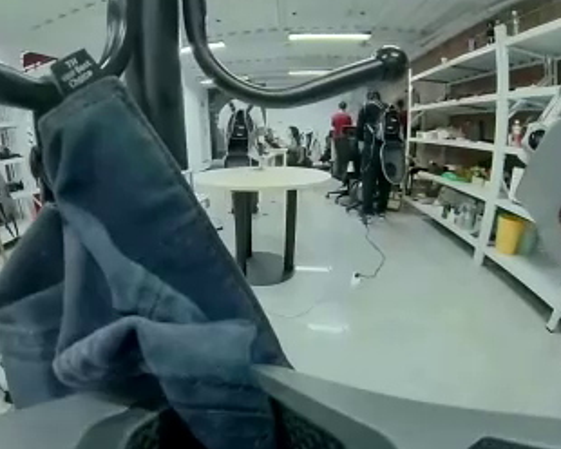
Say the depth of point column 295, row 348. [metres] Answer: 1.457 m.
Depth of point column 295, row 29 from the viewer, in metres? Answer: 3.897 m.
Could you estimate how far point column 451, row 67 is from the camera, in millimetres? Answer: 2690 mm.
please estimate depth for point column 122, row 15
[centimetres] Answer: 10.8 cm.
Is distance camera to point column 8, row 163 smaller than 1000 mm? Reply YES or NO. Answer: NO.
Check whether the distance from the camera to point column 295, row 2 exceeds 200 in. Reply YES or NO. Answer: NO.
